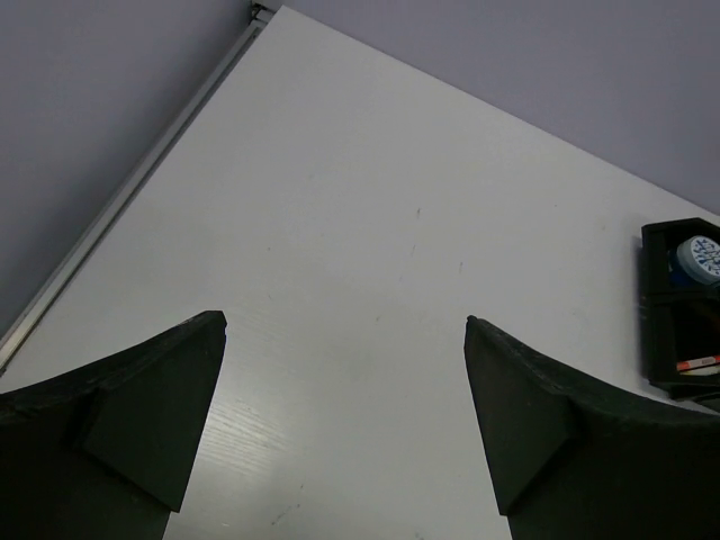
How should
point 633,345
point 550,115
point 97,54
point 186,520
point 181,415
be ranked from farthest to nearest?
point 550,115, point 633,345, point 97,54, point 186,520, point 181,415

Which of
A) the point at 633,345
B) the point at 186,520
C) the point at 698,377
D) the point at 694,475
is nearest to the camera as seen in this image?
the point at 694,475

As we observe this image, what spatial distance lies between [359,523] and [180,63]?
57.0 centimetres

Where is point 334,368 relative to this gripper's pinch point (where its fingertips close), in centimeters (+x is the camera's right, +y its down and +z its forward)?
(-1.9, 7.8, 29.5)

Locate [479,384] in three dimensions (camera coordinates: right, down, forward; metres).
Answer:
(0.035, 0.032, 0.128)

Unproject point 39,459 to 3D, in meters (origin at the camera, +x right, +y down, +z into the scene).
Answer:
(-0.048, 0.028, 0.065)

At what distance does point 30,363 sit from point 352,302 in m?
0.298

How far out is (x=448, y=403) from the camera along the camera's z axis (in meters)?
0.461

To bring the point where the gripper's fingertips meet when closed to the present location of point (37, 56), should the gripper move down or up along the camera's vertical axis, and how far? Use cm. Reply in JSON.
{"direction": "up", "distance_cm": 18.8}

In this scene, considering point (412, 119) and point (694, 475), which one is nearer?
point (694, 475)

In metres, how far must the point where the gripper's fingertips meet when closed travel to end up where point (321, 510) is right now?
0.306

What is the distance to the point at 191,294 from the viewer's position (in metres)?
0.438

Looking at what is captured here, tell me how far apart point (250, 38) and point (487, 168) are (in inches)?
15.23

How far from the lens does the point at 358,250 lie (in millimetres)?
512

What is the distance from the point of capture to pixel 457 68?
67.8cm

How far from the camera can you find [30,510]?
6.7 cm

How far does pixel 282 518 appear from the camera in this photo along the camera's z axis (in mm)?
376

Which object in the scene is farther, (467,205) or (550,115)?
(550,115)

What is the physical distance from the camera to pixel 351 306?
1.572ft

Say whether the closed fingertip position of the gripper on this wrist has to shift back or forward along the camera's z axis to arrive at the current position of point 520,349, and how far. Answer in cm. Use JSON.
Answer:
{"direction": "back", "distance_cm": 4.1}

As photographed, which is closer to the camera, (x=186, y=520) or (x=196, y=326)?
(x=196, y=326)

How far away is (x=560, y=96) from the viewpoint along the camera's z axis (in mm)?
664

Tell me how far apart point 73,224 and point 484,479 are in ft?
1.643

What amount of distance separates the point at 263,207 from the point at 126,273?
0.159 m

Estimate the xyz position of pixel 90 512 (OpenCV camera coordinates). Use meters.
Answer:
(-0.049, 0.043, 0.079)

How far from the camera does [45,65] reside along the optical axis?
356 mm

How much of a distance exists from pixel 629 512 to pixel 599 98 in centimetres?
73.0
